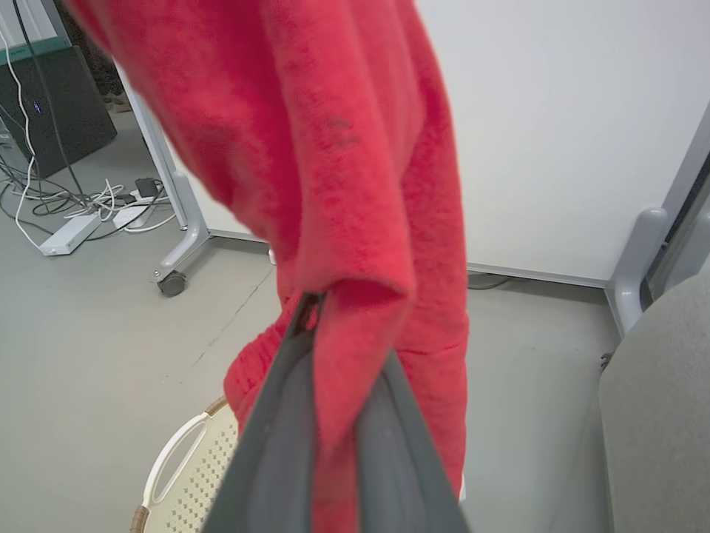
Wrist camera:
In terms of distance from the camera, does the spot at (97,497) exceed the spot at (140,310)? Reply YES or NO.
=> NO.
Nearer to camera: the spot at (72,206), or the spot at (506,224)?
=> The spot at (506,224).
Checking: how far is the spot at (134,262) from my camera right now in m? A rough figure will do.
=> Approx. 0.97 m.
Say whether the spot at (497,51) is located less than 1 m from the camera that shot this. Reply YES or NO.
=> YES.
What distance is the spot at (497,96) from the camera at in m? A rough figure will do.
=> Approx. 0.55 m.
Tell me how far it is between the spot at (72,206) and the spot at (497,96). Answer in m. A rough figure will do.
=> Approx. 1.46 m.
